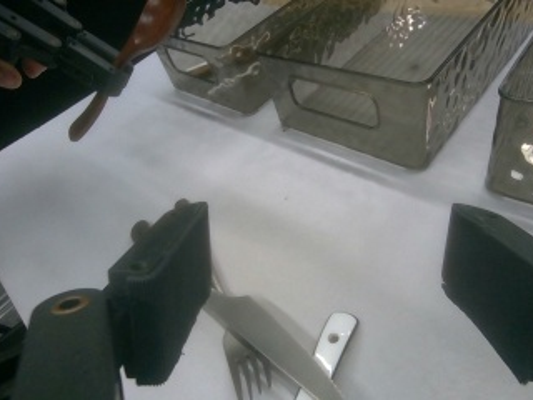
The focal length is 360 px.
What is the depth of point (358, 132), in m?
0.28
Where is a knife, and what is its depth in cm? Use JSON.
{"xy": [237, 312], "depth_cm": 22.0}
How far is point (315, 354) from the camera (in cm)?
19.3
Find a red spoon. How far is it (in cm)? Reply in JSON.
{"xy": [139, 44], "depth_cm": 23.8}
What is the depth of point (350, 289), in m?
0.23
